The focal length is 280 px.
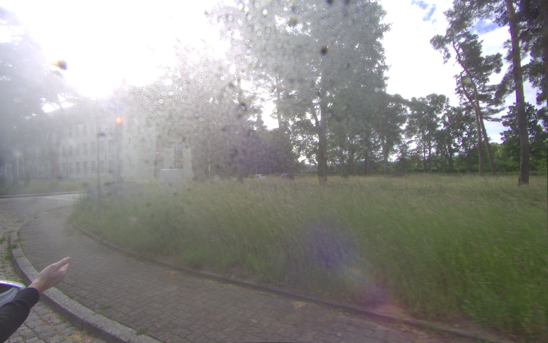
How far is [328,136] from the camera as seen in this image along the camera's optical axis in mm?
21425

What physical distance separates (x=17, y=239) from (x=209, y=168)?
67.4 ft

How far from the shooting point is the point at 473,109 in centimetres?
4376

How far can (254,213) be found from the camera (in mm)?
4672

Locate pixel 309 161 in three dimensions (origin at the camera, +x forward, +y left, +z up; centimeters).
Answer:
(2195, -276, 113)

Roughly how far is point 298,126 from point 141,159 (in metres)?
36.3

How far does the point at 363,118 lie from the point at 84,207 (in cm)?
1697

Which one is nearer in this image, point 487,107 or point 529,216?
point 529,216

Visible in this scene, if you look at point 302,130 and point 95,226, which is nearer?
point 95,226

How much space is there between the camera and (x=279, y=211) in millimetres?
4544

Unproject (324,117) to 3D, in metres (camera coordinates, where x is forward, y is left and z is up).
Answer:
(18.99, -3.43, 3.85)

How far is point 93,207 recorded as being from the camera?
875 centimetres

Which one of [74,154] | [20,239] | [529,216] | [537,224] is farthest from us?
[74,154]

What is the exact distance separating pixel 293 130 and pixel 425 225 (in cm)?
1567

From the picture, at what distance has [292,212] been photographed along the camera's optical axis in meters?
4.63

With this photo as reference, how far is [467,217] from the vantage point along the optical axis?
3772 millimetres

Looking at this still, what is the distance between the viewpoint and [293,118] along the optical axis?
20.0 meters

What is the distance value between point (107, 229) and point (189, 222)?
90.1 inches

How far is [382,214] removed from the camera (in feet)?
12.5

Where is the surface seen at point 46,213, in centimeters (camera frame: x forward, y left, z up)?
(1127, 916, -140)

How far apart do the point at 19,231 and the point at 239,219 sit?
650 centimetres

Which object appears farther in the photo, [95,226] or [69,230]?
[69,230]

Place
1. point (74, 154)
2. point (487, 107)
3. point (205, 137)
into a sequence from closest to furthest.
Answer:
point (205, 137) < point (487, 107) < point (74, 154)
